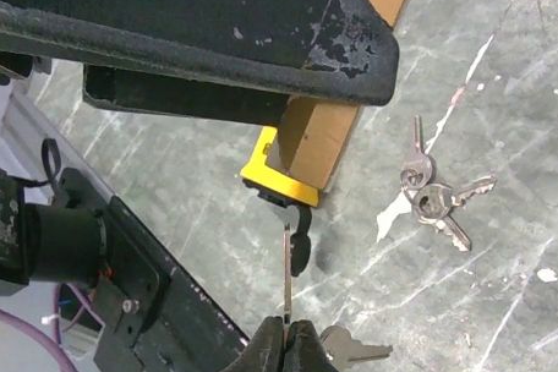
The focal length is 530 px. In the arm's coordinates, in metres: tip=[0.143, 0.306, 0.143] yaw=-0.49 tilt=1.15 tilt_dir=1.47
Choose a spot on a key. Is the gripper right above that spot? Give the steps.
Key: pixel (419, 167)
Going straight down, the gripper lands at: (485, 331)
Error right in the picture ≈ -0.029 m
Error up in the picture ≈ 0.083 m
Picture right, in the arm's axes = (cos(yaw), sin(yaw)) = (cos(-0.49), sin(-0.49)) = (0.882, -0.471)
Picture up, in the arm's axes = (-sin(yaw), cos(yaw)) = (0.471, 0.882)
Move = error right × picture right + error up × picture up = -0.029 × (0.882, -0.471) + 0.083 × (0.471, 0.882) = (0.014, 0.087) m
Goal = tip + move = (0.143, 0.306) + (0.014, 0.087) = (0.157, 0.393) m
Distance to move = √(0.014² + 0.087²) = 0.088 m
Lined up (within 0.02 m)? 0.088 ≥ 0.02, so no
